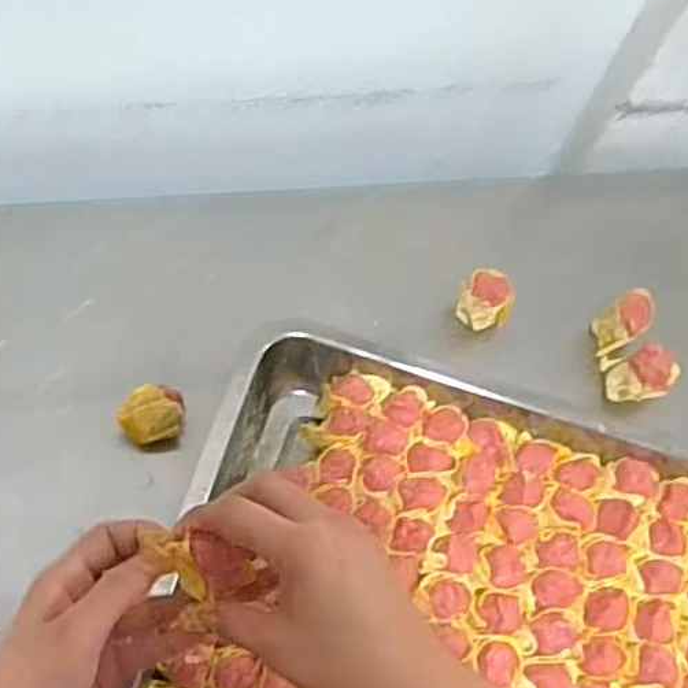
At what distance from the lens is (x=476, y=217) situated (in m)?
0.719

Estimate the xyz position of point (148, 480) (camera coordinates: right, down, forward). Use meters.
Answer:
(-0.134, 0.093, 0.534)

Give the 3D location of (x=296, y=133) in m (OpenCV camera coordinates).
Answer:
(-0.042, -0.162, 0.666)

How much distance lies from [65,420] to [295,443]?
0.527 feet

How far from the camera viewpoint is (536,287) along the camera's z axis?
687mm

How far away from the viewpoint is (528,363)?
0.630 m

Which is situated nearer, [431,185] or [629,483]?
[629,483]

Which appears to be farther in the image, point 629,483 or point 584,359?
point 584,359

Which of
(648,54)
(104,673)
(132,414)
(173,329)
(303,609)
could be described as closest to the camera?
(303,609)

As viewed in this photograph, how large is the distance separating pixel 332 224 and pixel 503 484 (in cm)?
25.9

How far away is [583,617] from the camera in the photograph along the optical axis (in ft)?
1.670

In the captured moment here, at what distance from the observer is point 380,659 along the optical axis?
316 mm

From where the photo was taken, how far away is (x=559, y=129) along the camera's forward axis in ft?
2.339

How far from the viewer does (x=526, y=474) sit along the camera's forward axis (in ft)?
1.791

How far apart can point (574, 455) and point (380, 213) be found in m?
0.256

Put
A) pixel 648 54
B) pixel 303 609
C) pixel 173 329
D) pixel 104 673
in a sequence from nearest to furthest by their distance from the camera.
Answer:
pixel 303 609
pixel 104 673
pixel 173 329
pixel 648 54

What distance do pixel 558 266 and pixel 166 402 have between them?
1.127ft

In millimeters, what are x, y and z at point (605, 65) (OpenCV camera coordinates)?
(182, -199, 670)

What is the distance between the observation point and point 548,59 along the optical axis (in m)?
0.669

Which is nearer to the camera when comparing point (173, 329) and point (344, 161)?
point (173, 329)

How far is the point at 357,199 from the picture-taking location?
70.1 centimetres

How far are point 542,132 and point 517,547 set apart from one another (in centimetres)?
35.0

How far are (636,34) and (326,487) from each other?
1.290ft
